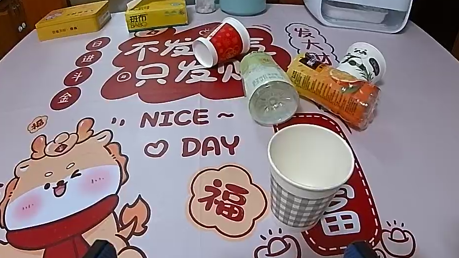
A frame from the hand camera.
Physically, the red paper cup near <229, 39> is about ten centimetres in length.
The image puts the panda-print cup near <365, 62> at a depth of forty-one centimetres.
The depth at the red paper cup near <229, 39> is forty-seven centimetres.
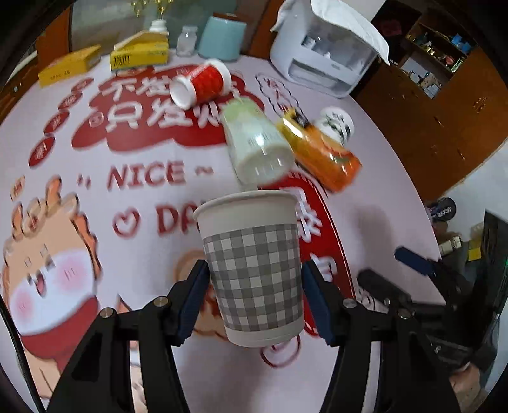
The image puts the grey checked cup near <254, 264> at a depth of nine centimetres.
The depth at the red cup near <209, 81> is twenty-three centimetres.
